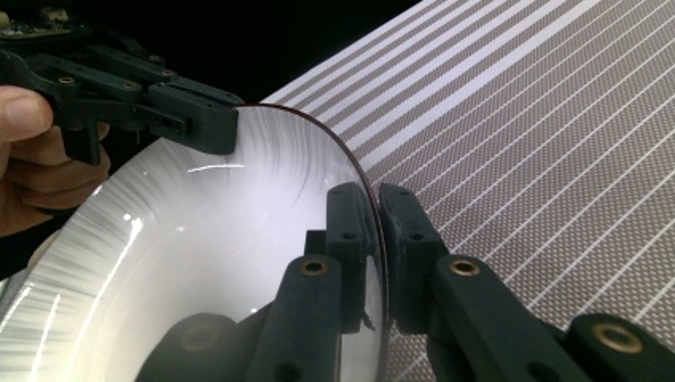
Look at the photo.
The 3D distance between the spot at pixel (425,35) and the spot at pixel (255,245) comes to 245 mm.
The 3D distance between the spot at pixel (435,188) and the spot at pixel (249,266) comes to 107 mm.
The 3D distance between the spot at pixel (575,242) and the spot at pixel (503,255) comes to 30 mm.
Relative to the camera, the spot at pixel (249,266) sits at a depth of 170 mm.
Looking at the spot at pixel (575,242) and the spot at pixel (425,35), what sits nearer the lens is the spot at pixel (575,242).
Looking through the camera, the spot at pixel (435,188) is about 192 mm away.
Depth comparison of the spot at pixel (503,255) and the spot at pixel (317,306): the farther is the spot at pixel (503,255).
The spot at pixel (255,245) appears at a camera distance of 171 mm.
